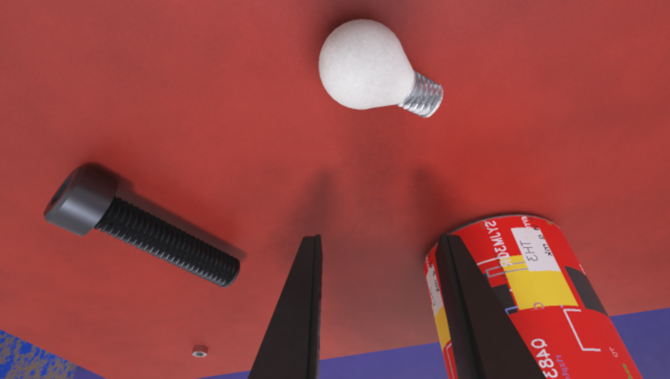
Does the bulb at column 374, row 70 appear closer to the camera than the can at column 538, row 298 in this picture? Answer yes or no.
Yes.

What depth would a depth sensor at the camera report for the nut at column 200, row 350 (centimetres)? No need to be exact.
29

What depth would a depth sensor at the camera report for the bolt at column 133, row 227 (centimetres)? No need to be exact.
16

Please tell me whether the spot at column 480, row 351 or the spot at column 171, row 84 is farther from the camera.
spot at column 171, row 84

